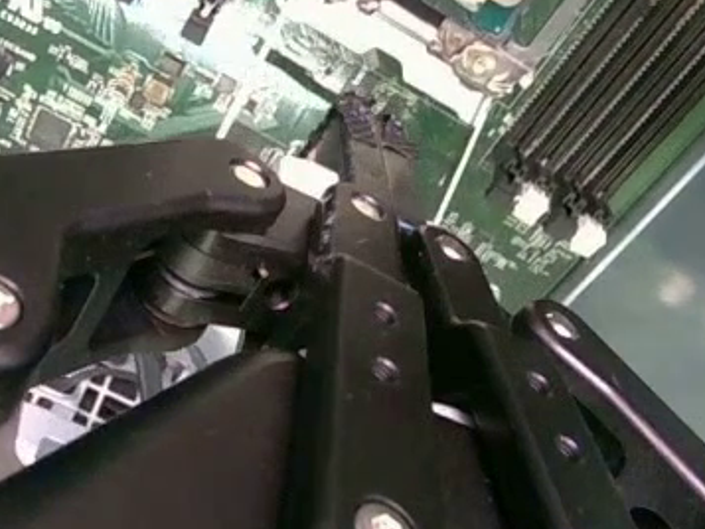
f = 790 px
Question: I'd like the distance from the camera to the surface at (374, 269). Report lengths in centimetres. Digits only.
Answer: 10.2

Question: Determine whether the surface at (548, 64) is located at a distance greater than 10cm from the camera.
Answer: Yes.

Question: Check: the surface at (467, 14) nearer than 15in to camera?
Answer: Yes.

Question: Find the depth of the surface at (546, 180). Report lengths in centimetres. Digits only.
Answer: 22.3

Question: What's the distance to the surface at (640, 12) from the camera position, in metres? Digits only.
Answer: 0.205

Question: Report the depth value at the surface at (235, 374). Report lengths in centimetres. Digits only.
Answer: 8.2

